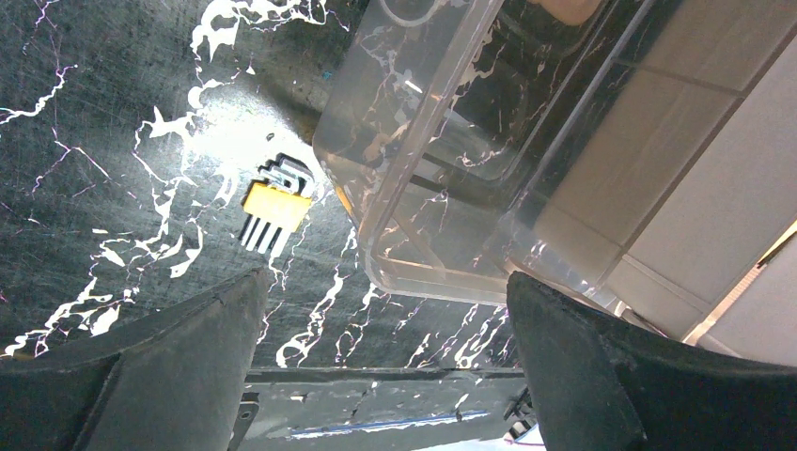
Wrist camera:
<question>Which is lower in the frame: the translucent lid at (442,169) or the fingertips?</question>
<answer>the fingertips</answer>
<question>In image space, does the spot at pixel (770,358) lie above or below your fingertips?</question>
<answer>below</answer>
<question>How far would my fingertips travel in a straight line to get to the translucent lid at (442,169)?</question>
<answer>15.1 centimetres</answer>
